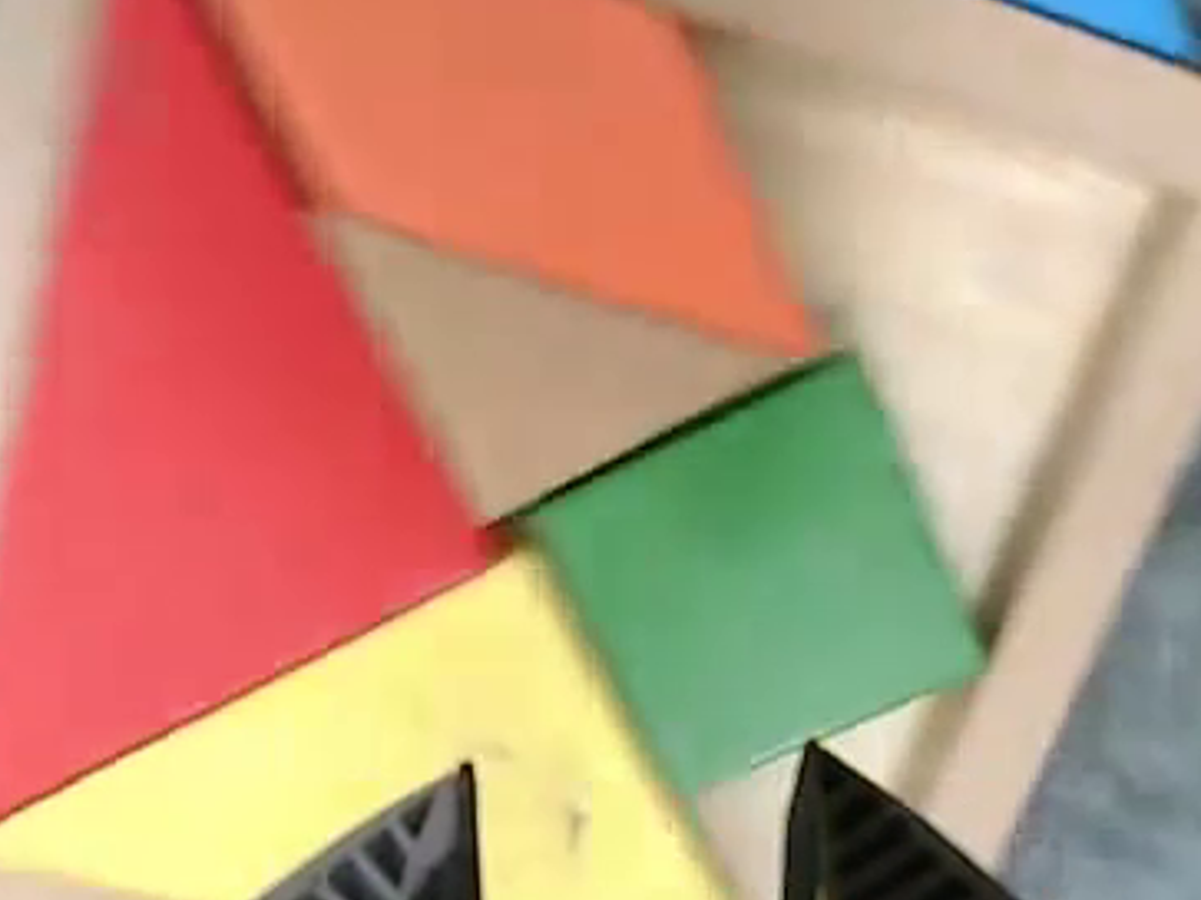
Q: A hand sweeping in sideways from the right side of the frame would come level with which one first, the orange parallelogram or the green square?
A: the green square
Q: If the yellow triangle near (534, 765) tows the green square behind it, which way is the pair heading in the image, left or right?
A: left
Q: If this photo were printed mirror-reversed across a two-page spread, which page would the red triangle near (167, 461) be on, left or right?
A: right
Q: If one person said the orange parallelogram is left of the red triangle near (167, 461) and another said the red triangle near (167, 461) is left of the orange parallelogram, which claim would be wrong, the second claim or the first claim?
A: the first claim
